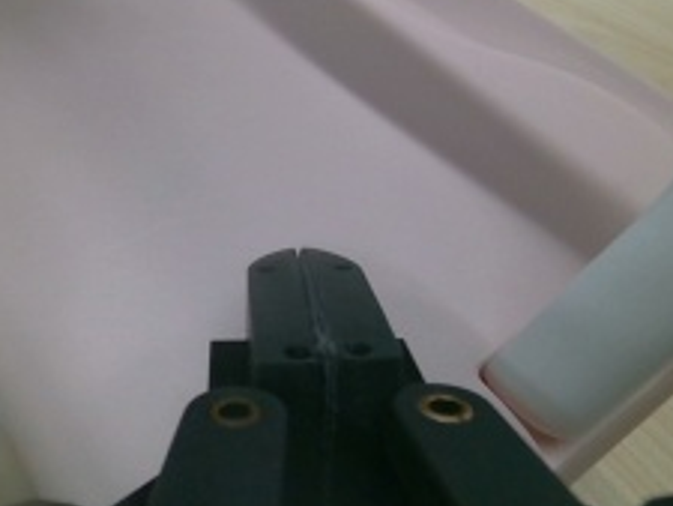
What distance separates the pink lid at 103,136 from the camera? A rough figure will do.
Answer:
16 centimeters
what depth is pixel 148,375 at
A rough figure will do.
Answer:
11 centimeters
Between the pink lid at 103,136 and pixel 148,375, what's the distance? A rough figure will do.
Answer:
8 centimeters
